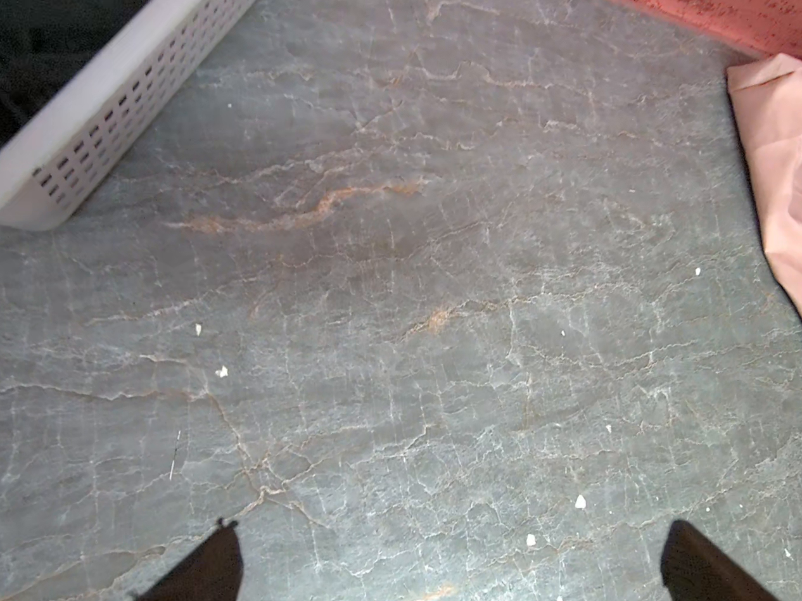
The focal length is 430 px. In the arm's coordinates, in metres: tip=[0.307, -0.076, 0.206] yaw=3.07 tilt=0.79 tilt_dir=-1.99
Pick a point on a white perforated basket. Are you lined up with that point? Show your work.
White perforated basket: pixel (142, 49)
Going straight down, the gripper lands at: (347, 472)
Gap right in the picture ~ -0.110 m
Gap up in the picture ~ 0.177 m
Picture right, in the arm's axes = (cos(yaw), sin(yaw)) = (cos(3.07), sin(3.07)) = (-0.997, 0.072)
Picture up, in the arm's axes = (-sin(yaw), cos(yaw)) = (-0.072, -0.997)
Move = gap right * picture right + gap up * picture up = -0.110 * (-0.997, 0.072) + 0.177 * (-0.072, -0.997) = (0.097, -0.184) m
Goal = tip + move = (0.307, -0.076) + (0.097, -0.184) = (0.404, -0.260) m
Distance to move = sqrt(0.097**2 + (-0.184)**2) = 0.208 m
Lined up (within 0.02 m)? 0.208 >= 0.02, so no
